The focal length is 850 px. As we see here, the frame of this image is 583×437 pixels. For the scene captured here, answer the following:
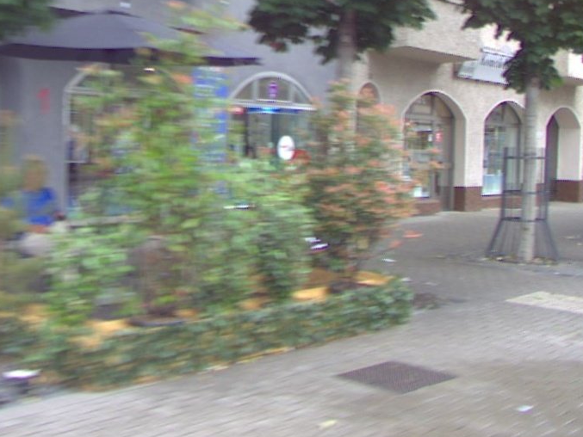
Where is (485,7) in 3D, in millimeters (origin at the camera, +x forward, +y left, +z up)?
(11648, -2347, 2581)

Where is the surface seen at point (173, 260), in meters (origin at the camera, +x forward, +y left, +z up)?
(5.54, 0.75, -0.26)

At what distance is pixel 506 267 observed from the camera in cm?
1106

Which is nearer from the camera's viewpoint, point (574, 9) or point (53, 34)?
point (53, 34)

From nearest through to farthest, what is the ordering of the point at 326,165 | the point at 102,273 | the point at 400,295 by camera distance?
the point at 102,273 < the point at 326,165 < the point at 400,295

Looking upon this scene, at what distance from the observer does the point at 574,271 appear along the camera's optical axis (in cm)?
1124

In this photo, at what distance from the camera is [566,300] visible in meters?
9.14

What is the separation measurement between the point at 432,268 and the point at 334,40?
9.62 feet

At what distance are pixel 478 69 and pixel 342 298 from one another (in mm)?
14097

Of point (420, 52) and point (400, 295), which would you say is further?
point (420, 52)

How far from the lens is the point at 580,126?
85.7 ft

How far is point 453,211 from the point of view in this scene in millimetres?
19524

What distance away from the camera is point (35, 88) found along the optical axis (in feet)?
33.8

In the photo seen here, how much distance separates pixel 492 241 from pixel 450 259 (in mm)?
2844

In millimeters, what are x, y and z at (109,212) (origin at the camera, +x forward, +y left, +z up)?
(5424, 1152, 27)

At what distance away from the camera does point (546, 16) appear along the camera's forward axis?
11887 millimetres

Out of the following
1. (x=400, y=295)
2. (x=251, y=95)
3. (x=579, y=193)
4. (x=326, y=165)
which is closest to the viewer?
(x=326, y=165)

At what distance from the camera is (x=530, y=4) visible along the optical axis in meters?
11.6

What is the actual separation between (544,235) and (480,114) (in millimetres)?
6055

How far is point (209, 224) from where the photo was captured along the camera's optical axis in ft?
19.2

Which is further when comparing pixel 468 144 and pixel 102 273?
pixel 468 144

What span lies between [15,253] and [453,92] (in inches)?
583

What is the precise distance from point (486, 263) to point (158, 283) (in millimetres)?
6515
